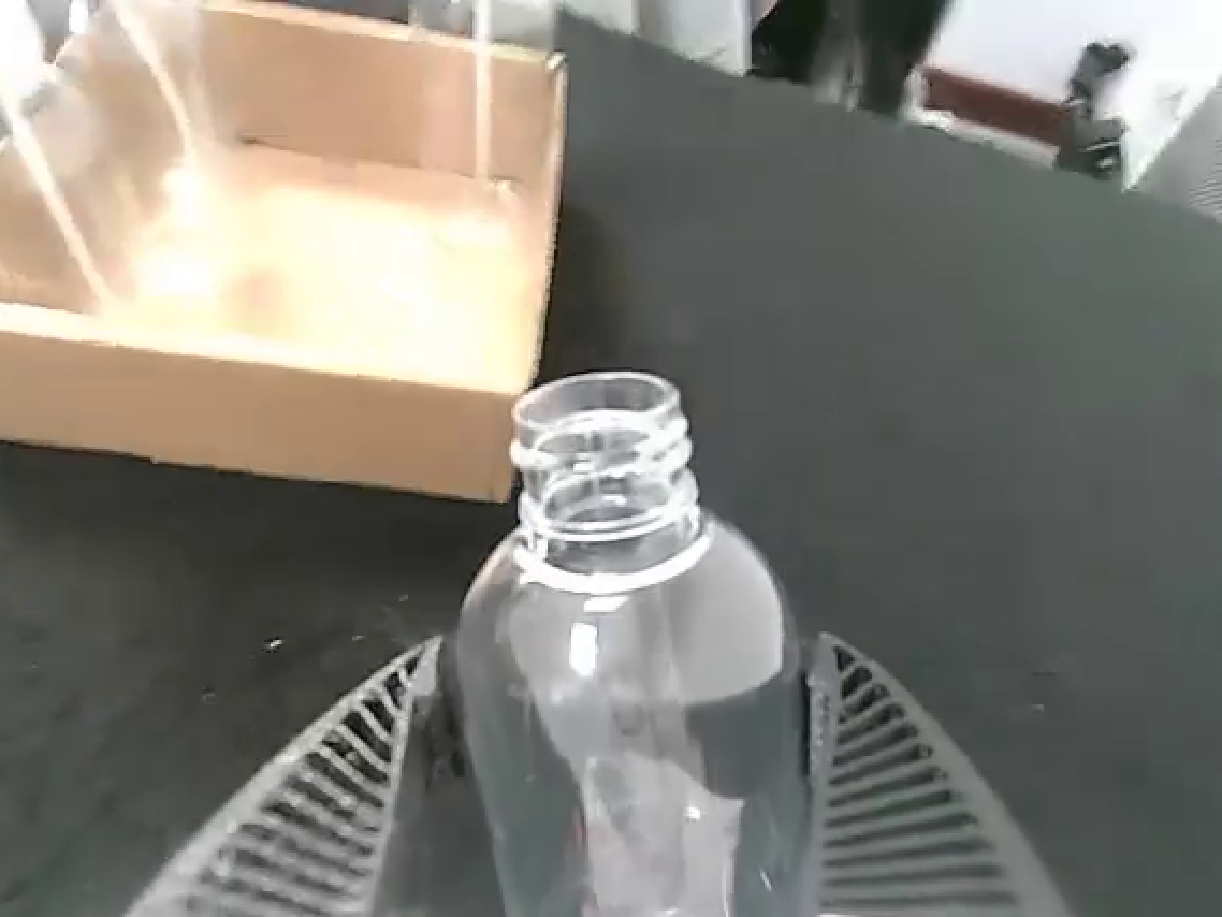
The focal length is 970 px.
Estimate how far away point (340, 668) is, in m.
0.246
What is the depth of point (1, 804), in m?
0.223
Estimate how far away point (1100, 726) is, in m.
0.258
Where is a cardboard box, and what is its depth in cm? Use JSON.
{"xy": [366, 310], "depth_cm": 30.8}
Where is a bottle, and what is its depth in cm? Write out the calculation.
Location: (632, 703)
Endpoints: (464, 733), (799, 685)
Apparent span = √((799 − 464)² + (733 − 685)²) = 338 px
Physical span ≈ 4.1 cm
Distance = focal length × physical span / apparent span = 970 × 4.1 / 338 = 11.8 cm
